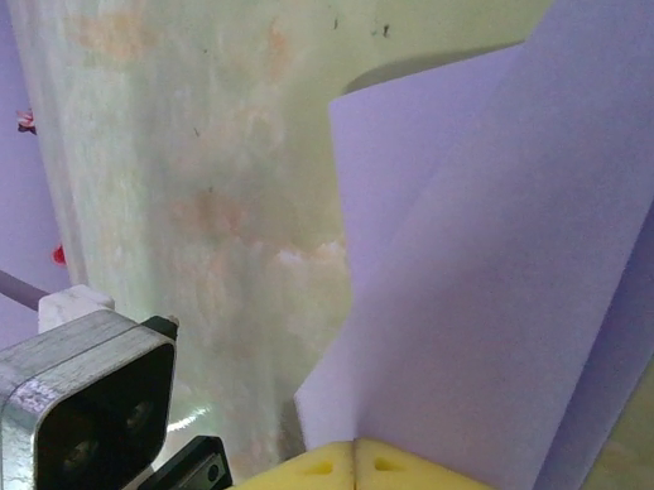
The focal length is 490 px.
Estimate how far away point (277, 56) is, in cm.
13.0
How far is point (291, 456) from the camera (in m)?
0.174
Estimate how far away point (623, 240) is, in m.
0.068
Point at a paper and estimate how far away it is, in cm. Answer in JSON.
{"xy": [457, 358], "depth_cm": 8.9}
